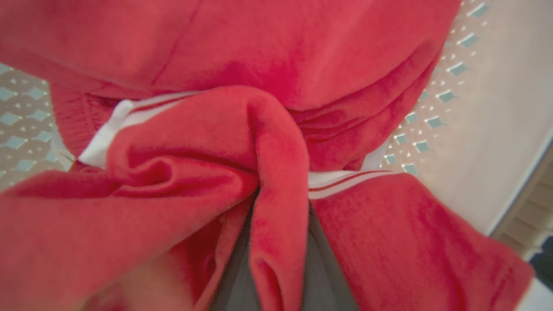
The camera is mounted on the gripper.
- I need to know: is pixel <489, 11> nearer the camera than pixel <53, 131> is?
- yes
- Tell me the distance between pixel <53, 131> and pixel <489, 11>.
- around 232 mm
